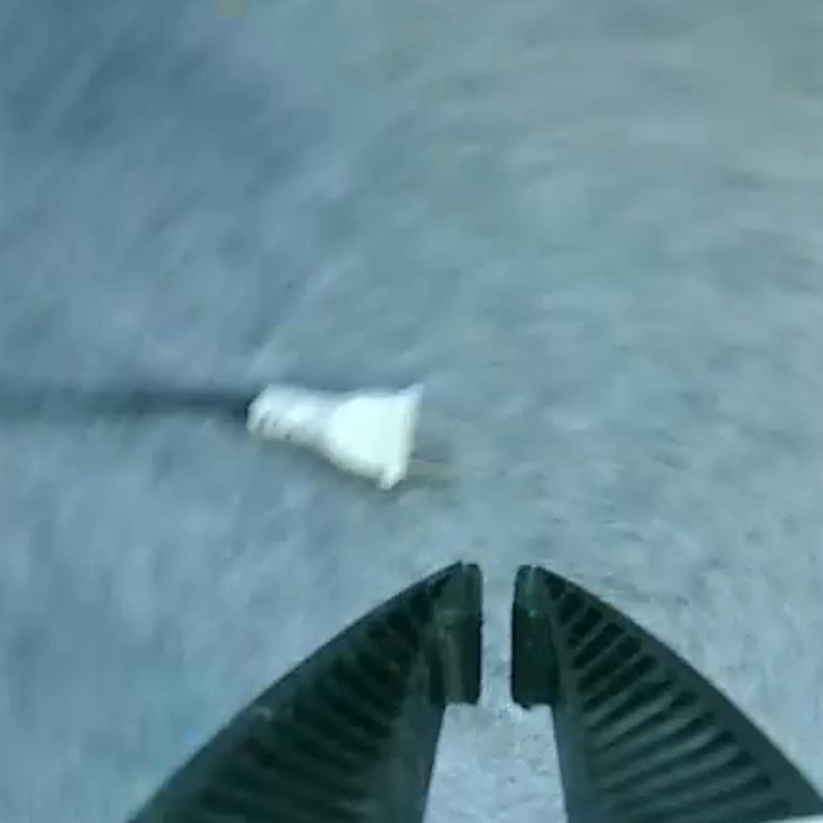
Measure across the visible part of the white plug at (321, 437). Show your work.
True size ≈ 3.8 cm
Edge pixels: (263, 437), (413, 437)
Size in pixels = 413 - 263 = 150 px
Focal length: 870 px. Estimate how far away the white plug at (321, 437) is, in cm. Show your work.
Depth = focal length × true size / size in pixels = 870 × 3.8 / 150 = 22.0 cm
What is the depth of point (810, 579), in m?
0.248
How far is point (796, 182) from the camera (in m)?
0.240
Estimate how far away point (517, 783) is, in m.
0.241
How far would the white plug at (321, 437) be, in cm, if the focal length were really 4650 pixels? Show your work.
Depth = focal length × true size / size in pixels = 4650 × 3.8 / 150 = 117.8 cm
